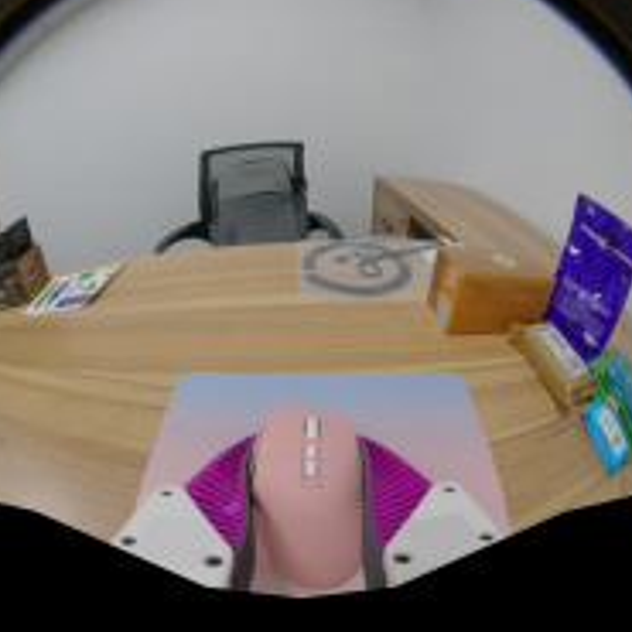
Input: Tell me the distance from the viewpoint to the spot at pixel (x=158, y=182). Answer in inches. Roughly is fine.
Output: 53
Input: How big is the depth gap between the spot at pixel (x=312, y=257) and the spot at pixel (x=401, y=302)? Answer in inches. Roughly is fine.
Output: 4
Input: I'd like the distance from the camera to the spot at pixel (x=100, y=196). Answer in inches. Roughly is fine.
Output: 53
Input: Please determine how far apart the spot at pixel (x=158, y=182) and the spot at pixel (x=100, y=196) are. Answer in inches. Roughly is fine.
Output: 17
Input: Now determine: the spot at pixel (x=203, y=452) or the spot at pixel (x=459, y=128), which is farther from the camera?
Output: spot at pixel (x=459, y=128)
Input: Distance between the spot at pixel (x=459, y=128) and the spot at pixel (x=83, y=462) please
Answer in inches. Roughly is fine.
Output: 68
